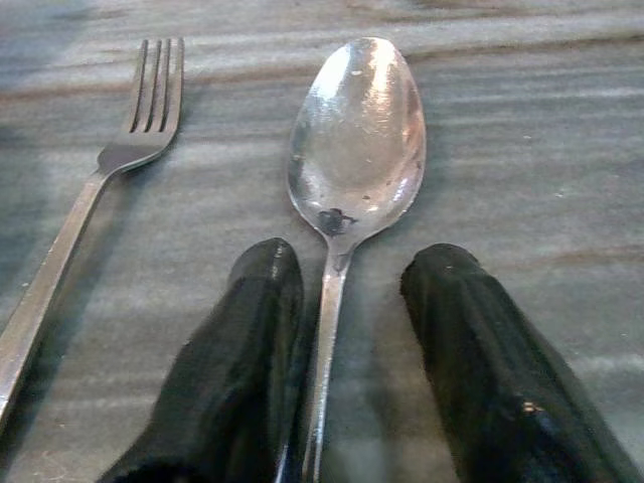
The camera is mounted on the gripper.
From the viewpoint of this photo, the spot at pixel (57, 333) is 10 centimetres away.
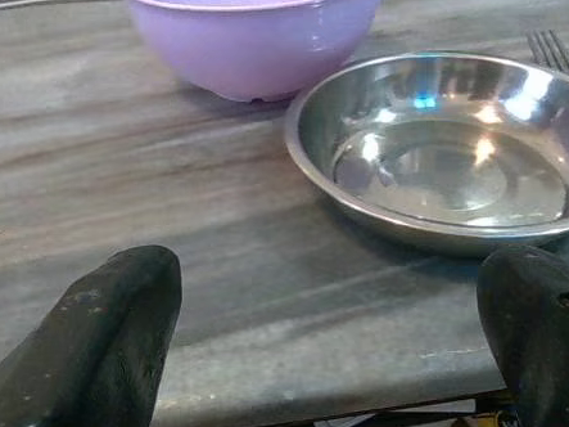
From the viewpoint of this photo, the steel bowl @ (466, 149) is 24 centimetres away.
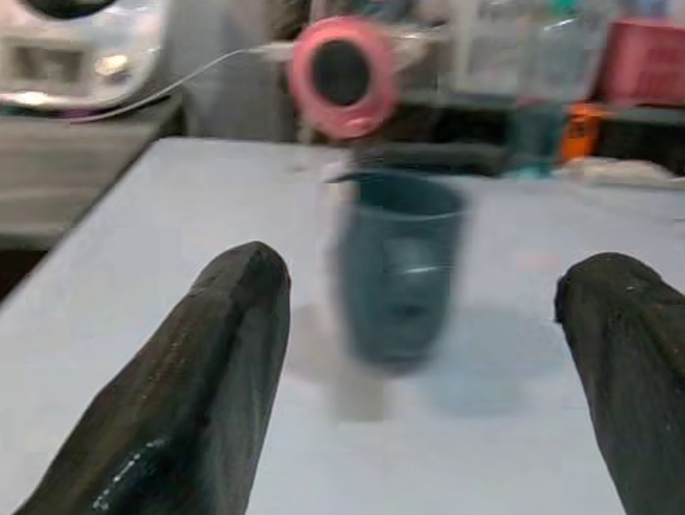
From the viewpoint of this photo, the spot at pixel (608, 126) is 83 centimetres away.
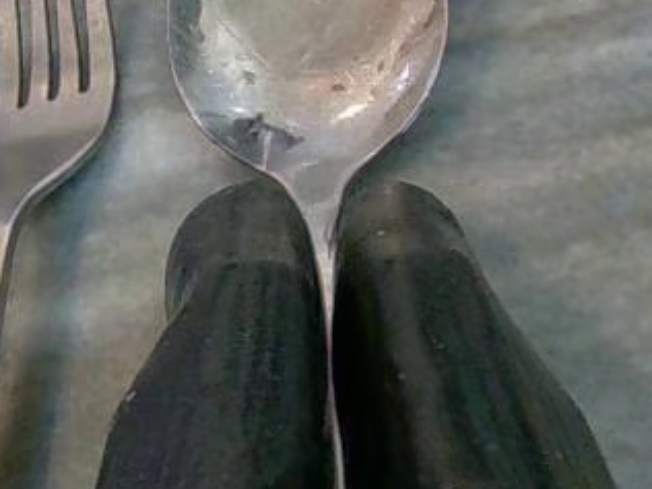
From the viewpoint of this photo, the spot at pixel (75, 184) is 12 centimetres away.
